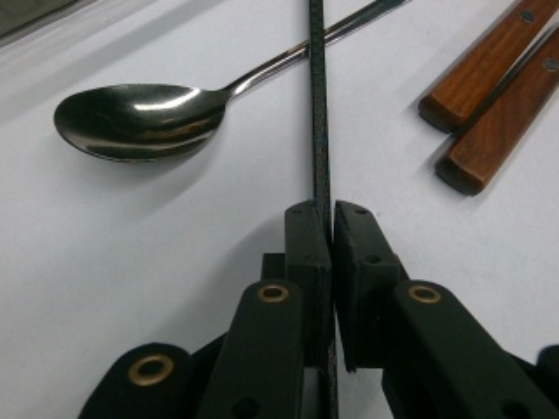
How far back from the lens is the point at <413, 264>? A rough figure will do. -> about 11 cm
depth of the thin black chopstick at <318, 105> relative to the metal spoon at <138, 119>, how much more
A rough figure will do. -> about 2 cm
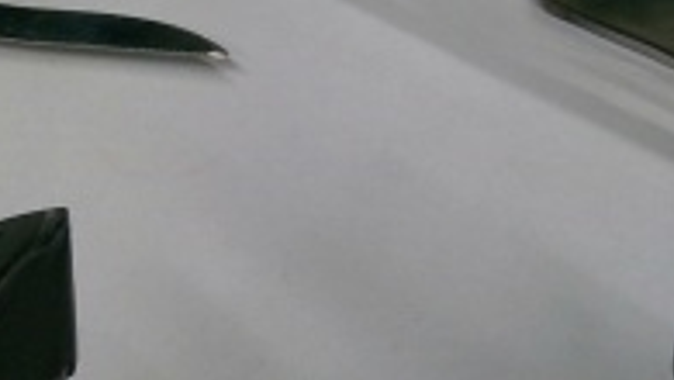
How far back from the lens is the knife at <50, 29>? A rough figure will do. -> about 21 cm
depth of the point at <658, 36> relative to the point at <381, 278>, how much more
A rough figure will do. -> about 4 cm
